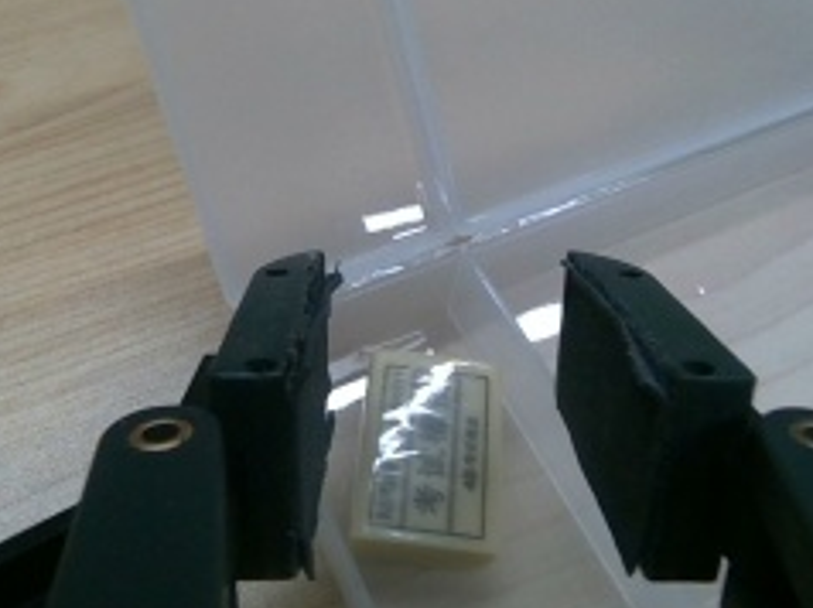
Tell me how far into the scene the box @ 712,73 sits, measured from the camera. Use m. 0.153 m.
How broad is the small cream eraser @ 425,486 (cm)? 2.3 cm.
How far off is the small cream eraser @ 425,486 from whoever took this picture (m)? 0.119 m.
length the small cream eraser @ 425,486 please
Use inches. 1.3 in.
